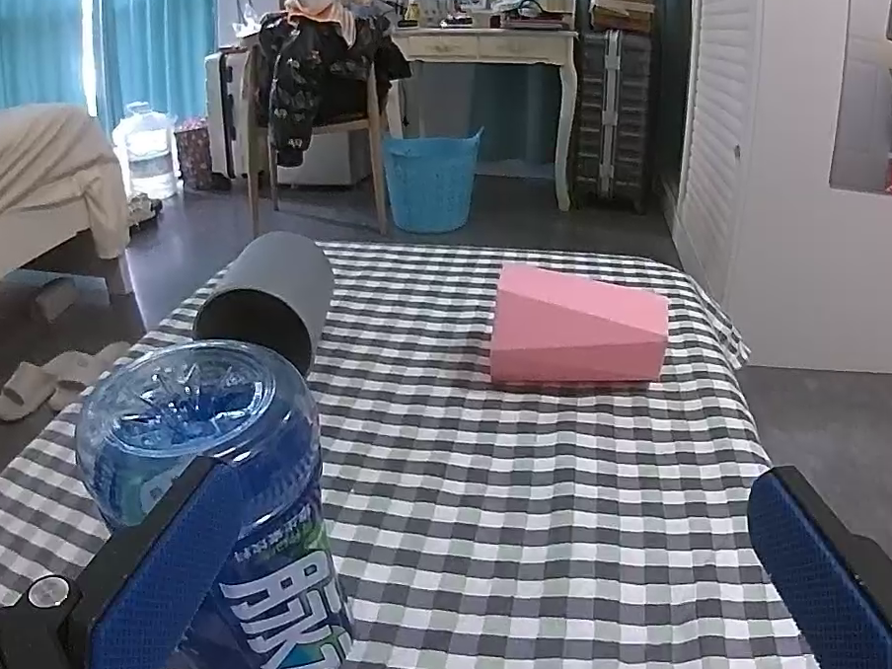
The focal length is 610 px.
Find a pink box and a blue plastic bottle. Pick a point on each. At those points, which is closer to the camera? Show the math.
Pink box: at (577, 328), depth: about 32.8 cm
Blue plastic bottle: at (276, 548), depth: about 13.9 cm
Comparison: 13.9 < 32.8
Closer: blue plastic bottle
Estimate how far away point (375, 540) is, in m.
0.24
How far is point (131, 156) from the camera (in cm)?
241.9
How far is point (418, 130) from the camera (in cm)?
276.7
